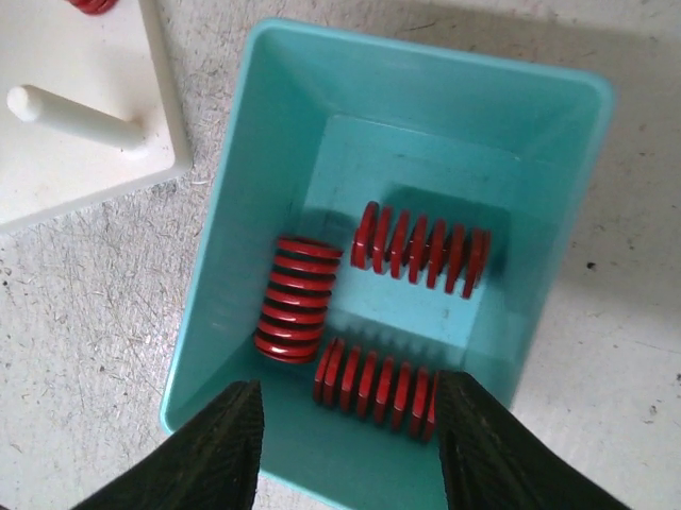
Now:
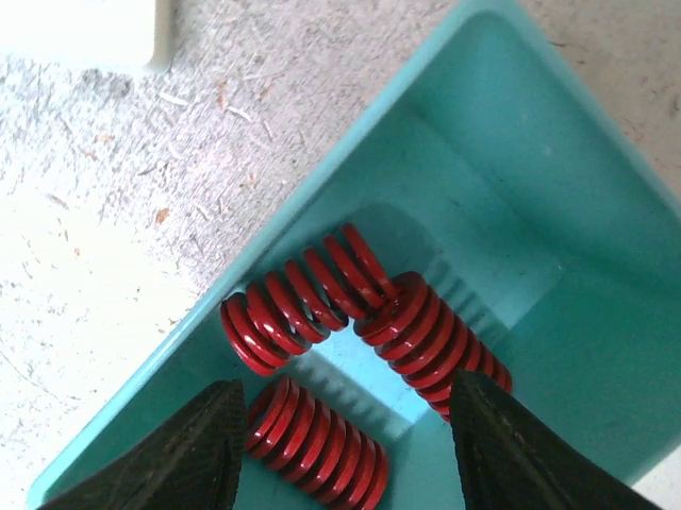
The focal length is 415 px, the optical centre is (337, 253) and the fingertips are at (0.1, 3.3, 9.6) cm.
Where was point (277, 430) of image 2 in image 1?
[330, 375]
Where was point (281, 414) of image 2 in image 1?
[330, 363]
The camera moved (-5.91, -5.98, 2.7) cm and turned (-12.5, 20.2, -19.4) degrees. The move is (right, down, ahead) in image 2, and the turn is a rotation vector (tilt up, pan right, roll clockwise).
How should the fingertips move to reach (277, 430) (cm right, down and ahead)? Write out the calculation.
In image 1: (330, 375)
Lens distortion: small
Corrected for the turn = (330, 375) rotated by (12.5, -20.2, 19.4) degrees = (154, 253)
Parallax in y = 253 - 430 = -177 px
Pixels from centre = 253 - 253 = 0 px
Depth = (focal length × move down - pixels from centre × move ahead) / parallax = (415 × (-5.98) - 0 × 2.7) / (-177) = (-2481.7 - 0) / (-177) = -2481.7 / (-177) = 14.0 cm
Right of the camera = (x - centre x) × depth / focal length = (277 - 337) × 14.0 / 415 = -2.0 cm
Down from the camera = (y - centre y) × depth / focal length = (430 - 253) × 14.0 / 415 = 6.0 cm
Offset = (right, down, depth) - fingertips = (-2.0, 6.0, 14.0) - (0.1, 3.3, 9.6) = (-2.1, 2.7, 4.4) cm
Between the fingers? no
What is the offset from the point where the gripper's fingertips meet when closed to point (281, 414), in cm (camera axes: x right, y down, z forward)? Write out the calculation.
In image 1: (330, 363)
Lens distortion: small
Corrected for the turn = (330, 363) rotated by (12.5, -20.2, 19.4) degrees = (158, 241)
Parallax in y = 241 - 414 = -173 px
Pixels from centre = 241 - 253 = -12 px
Depth = (focal length × move down - pixels from centre × move ahead) / parallax = (415 × (-5.98) - (-12) × 2.7) / (-173) = (-2481.7 - (-32.4)) / (-173) = -2449.3 / (-173) = 14.2 cm
Right of the camera = (x - centre x) × depth / focal length = (281 - 337) × 14.2 / 415 = -1.9 cm
Down from the camera = (y - centre y) × depth / focal length = (414 - 253) × 14.2 / 415 = 5.5 cm
Offset = (right, down, depth) - fingertips = (-1.9, 5.5, 14.2) - (0.1, 3.3, 9.6) = (-2.0, 2.2, 4.6) cm
Between the fingers? no
